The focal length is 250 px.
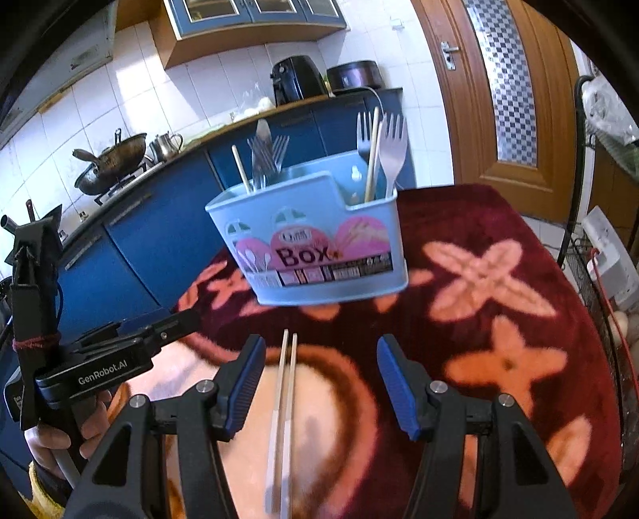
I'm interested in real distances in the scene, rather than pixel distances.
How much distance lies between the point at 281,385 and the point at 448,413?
16.3cm

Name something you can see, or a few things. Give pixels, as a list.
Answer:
- wok [112, 160]

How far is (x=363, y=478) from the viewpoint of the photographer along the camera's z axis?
120mm

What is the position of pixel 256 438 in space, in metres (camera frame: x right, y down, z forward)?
(-0.051, 0.131, 0.162)

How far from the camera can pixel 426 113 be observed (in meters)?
1.145

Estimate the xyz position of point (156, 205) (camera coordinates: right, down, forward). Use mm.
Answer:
(-472, -207, 569)

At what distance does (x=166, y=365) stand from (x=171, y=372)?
20 mm

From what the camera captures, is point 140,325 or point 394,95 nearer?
point 140,325

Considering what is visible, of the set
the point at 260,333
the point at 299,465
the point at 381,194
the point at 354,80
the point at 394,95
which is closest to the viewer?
the point at 299,465

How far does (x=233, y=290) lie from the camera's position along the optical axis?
35.5 centimetres

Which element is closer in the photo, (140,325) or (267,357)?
(140,325)

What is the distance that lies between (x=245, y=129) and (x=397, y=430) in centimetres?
85.4

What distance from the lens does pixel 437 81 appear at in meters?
0.936

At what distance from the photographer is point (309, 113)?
2.684 ft

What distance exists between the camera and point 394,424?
145 mm

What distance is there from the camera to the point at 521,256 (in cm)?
22.4

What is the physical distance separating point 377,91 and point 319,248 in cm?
130.2

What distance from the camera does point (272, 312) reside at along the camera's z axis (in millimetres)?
288
